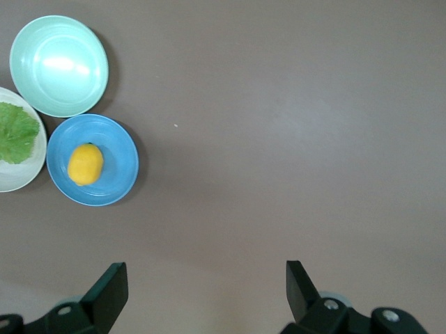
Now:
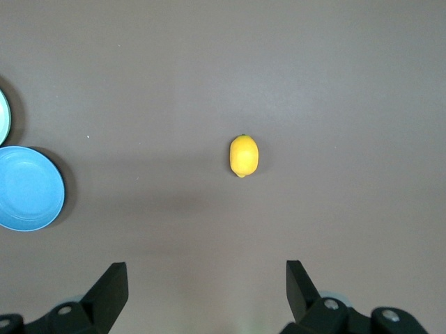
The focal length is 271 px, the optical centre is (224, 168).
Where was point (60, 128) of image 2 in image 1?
[149, 109]
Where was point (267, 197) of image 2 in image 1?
[336, 233]
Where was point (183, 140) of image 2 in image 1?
[271, 154]
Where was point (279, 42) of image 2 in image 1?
[397, 84]
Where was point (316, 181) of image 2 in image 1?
[388, 229]
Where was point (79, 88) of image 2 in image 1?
[182, 74]
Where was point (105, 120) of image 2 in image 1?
[198, 113]
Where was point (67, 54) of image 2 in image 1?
[181, 37]
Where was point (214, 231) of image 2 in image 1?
[272, 252]
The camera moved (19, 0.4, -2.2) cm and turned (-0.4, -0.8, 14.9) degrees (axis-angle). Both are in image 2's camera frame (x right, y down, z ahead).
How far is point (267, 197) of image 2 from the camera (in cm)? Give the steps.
Match in image 1: (336, 233)
Lens distortion: small
Corrected for the turn = (336, 233) rotated by (0.4, 0.8, -14.9) degrees = (353, 200)
Shift in x = 353 - 267 = 86 px
Pixels from centre = 353 - 224 = 129 px
Depth = (focal length * move right - pixels from centre * move ahead) / shift = (271 * 19 - 129 * (-2.2)) / 86 = (5149 - (-283.8)) / 86 = 5432.8 / 86 = 63.2 cm
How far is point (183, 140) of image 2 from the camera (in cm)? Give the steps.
Match in image 1: (271, 154)
Lens distortion: small
Corrected for the turn = (271, 154) rotated by (0.4, 0.8, -14.9) degrees = (269, 140)
Shift in x = 269 - 183 = 86 px
Pixels from centre = 269 - 224 = 45 px
Depth = (focal length * move right - pixels from centre * move ahead) / shift = (271 * 19 - 45 * (-2.2)) / 86 = (5149 - (-99)) / 86 = 5248 / 86 = 61.0 cm
